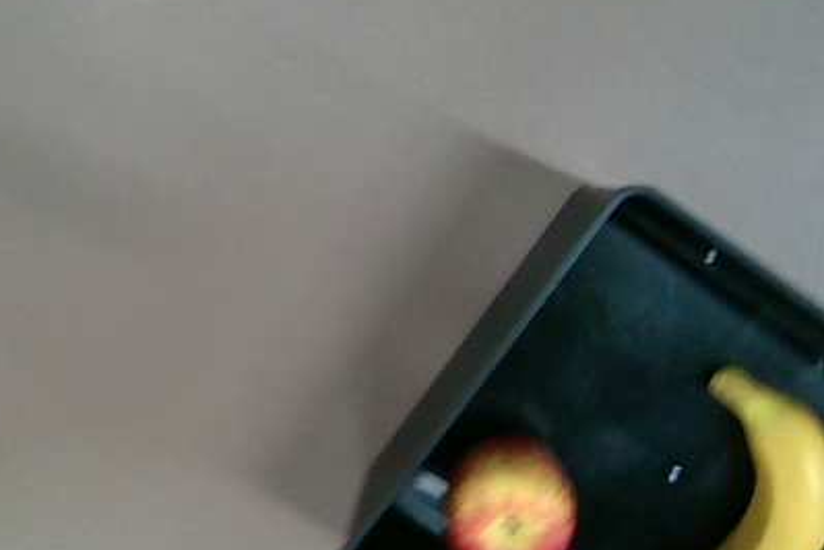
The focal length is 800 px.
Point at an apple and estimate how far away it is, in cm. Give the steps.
Pixel: (511, 507)
Edges: (447, 509), (575, 509)
Apparent span = 575 − 447 = 128 px
True span ≈ 6.7 cm
Distance from the camera = focal length × true span / apparent span = 800 × 6.7 / 128 = 41.9 cm
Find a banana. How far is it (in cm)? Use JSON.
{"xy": [773, 548], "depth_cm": 44.2}
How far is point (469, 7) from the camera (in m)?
0.410
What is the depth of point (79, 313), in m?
0.480
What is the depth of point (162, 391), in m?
0.491
